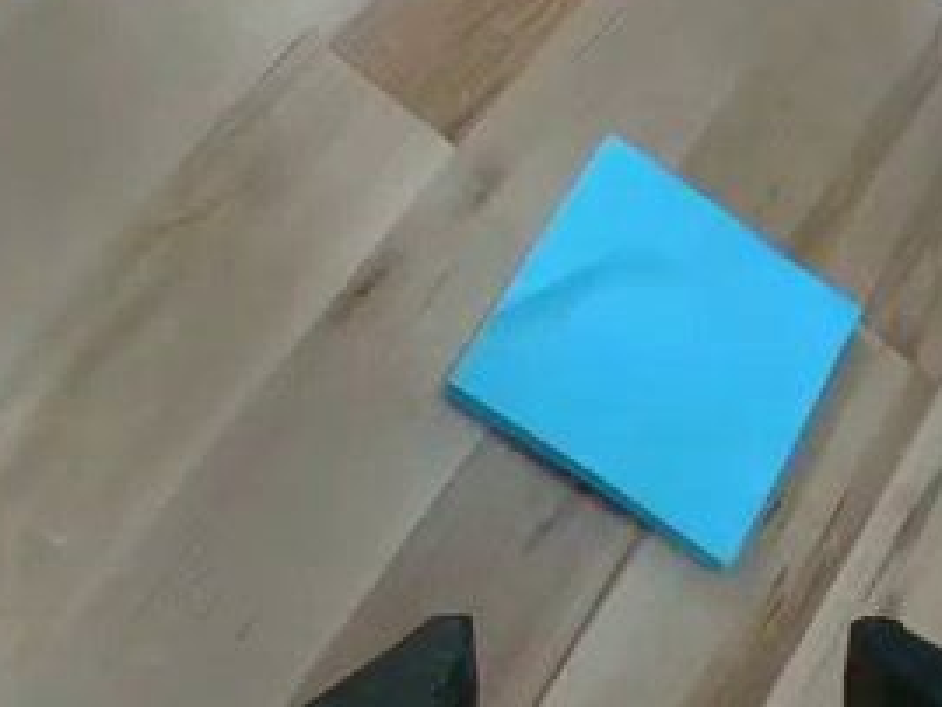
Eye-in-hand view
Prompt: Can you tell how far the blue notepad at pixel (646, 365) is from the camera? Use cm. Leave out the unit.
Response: 26.4

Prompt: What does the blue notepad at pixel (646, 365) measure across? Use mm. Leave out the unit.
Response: 76

